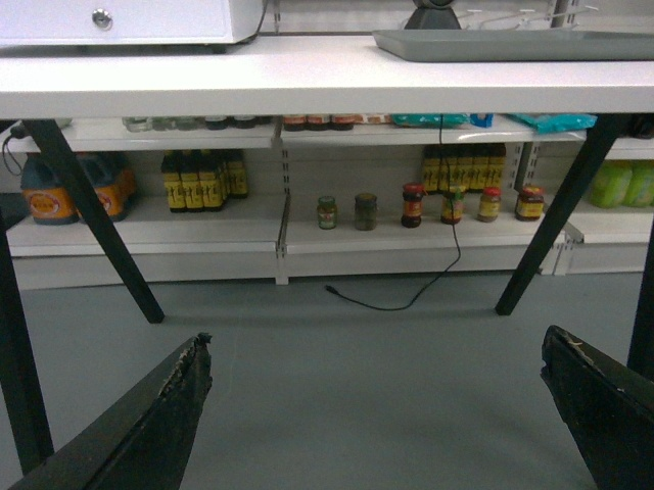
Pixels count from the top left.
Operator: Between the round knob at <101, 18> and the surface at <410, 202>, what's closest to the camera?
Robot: The round knob at <101, 18>, I think.
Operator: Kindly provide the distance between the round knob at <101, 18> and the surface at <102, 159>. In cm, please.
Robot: Straight line: 93.2cm.
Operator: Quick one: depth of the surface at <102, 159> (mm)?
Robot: Looks like 1303mm.
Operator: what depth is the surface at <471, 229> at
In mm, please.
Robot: The depth is 1339mm.
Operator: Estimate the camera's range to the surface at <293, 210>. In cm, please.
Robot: 148.4cm, roughly.
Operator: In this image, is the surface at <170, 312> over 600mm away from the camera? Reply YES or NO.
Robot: YES
